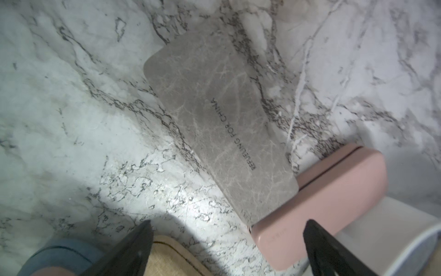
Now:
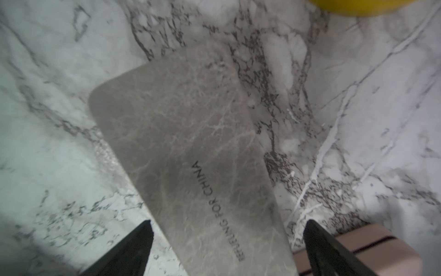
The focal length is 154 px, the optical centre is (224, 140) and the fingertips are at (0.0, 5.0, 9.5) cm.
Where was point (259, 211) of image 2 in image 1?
[259, 128]
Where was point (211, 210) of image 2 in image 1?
[227, 132]
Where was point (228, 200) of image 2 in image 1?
[237, 123]
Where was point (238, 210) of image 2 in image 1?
[245, 129]
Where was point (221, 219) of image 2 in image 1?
[235, 138]
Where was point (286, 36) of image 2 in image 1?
[256, 13]
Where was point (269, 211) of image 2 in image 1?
[265, 127]
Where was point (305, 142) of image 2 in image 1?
[284, 87]
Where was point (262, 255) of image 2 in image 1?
[267, 163]
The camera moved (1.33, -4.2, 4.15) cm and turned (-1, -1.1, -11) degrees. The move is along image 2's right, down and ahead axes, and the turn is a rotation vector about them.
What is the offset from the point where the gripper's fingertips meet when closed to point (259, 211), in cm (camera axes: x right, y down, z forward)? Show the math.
In image 1: (259, 128)
Lens distortion: small, but non-square pixels can throw off triangulation
Depth ~ 8.6 cm
Right of the camera ~ 2.0 cm
Down from the camera ~ 3.7 cm
From the fingertips = (right, down, depth) - fingertips = (2.0, 3.7, 8.6) - (0.0, 5.0, 9.5) = (2.0, -1.3, -0.9) cm
Between the fingers? maybe
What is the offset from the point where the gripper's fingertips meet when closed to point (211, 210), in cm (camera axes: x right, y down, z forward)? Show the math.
In image 1: (227, 132)
Lens distortion: small
With the camera's turn undone = (227, 132) rotated by (1, 1.1, 11) degrees = (232, 130)
Shift in y = 130 - 210 = -80 px
Pixels from centre = 130 - 140 = -10 px
Depth = (focal length * move down - pixels from centre * move ahead) / shift = (154 * (-4.2) - (-10) * 4.15) / (-80) = (-646.8 - (-41.5)) / (-80) = -605.3 / (-80) = 7.6 cm
Right of the camera ~ -0.7 cm
Down from the camera ~ 3.2 cm
From the fingertips = (right, down, depth) - fingertips = (-0.7, 3.2, 7.6) - (0.0, 5.0, 9.5) = (-0.7, -1.8, -1.9) cm
Between the fingers? no
